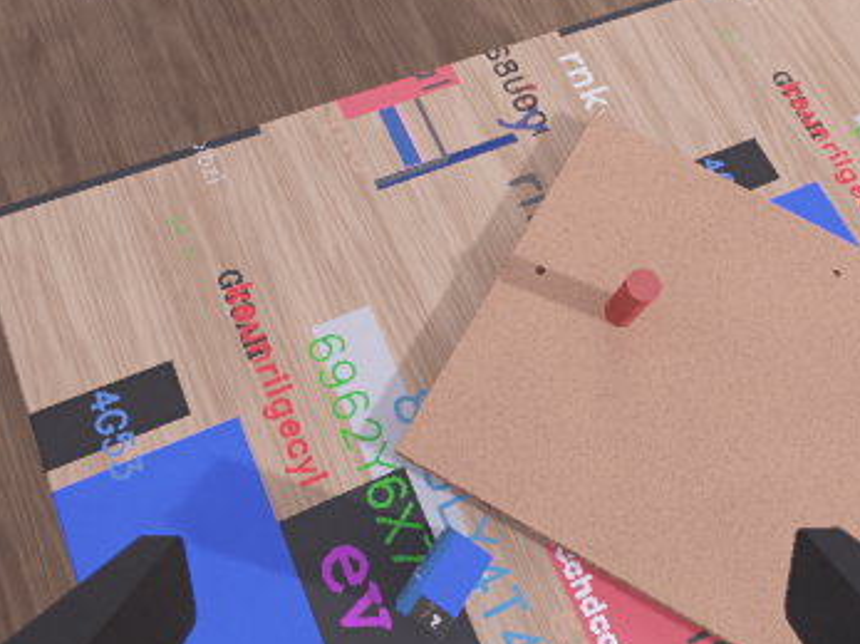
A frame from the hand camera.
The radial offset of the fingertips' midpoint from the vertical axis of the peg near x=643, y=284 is 14.6 cm.
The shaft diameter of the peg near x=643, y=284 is 1.6 cm.
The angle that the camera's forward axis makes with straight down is 20°.
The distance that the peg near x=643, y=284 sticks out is 3.5 cm.
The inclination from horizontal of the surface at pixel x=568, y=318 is 0°.
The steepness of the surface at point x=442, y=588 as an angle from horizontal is 0°.
